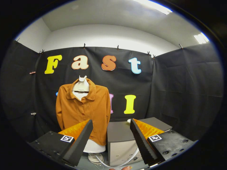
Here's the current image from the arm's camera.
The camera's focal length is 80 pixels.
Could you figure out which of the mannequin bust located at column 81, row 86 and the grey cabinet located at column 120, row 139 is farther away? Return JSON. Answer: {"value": "mannequin bust"}
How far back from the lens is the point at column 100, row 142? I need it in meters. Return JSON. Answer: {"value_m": 0.454}
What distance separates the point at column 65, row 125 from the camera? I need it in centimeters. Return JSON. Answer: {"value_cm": 44.3}
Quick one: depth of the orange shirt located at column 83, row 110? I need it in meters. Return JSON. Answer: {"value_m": 0.505}
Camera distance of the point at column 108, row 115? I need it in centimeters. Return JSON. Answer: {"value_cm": 53.0}
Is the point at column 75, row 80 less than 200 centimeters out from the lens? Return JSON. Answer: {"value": true}
